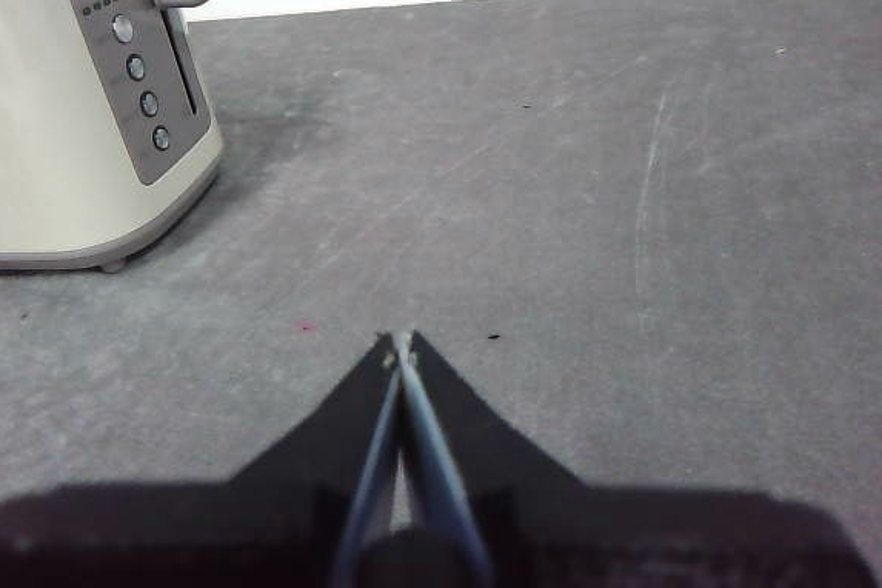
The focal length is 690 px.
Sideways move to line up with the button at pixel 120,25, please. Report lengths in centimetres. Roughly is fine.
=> 14 centimetres left.
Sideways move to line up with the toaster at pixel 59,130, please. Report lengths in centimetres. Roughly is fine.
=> 17 centimetres left.
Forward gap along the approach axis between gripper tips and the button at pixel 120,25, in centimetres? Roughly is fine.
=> 26 centimetres.
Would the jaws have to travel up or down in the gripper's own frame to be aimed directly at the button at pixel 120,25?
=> Up.
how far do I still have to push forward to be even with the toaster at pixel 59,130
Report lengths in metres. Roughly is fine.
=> 0.23 metres.
